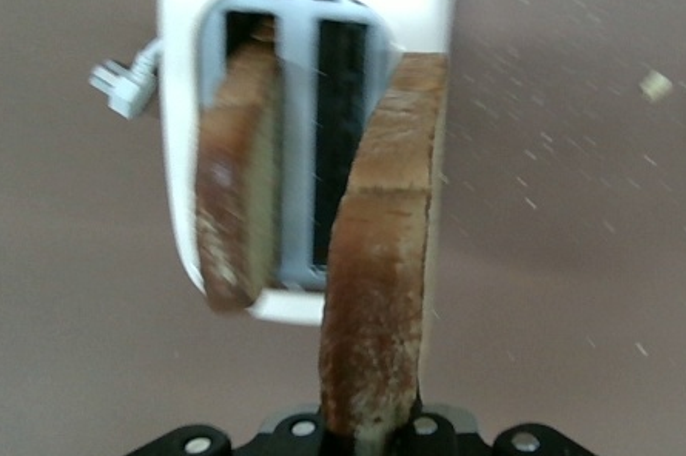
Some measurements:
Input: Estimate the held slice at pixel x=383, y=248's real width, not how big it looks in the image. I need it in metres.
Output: Roughly 0.022 m
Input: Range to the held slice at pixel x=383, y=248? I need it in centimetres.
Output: Roughly 13.0 cm
